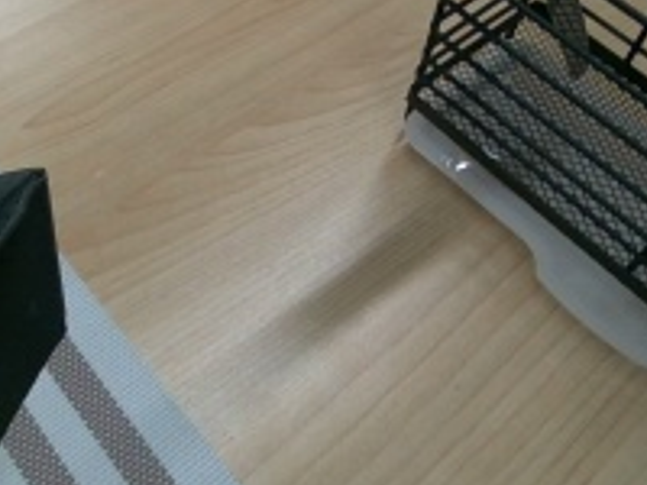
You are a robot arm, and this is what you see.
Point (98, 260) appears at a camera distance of 25 cm.
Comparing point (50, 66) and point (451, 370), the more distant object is point (50, 66).
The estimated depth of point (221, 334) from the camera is 24 cm.
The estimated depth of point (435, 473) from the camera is 23 cm.
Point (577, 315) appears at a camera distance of 24 cm.
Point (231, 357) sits 24 cm from the camera.
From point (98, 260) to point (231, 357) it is 6 cm.
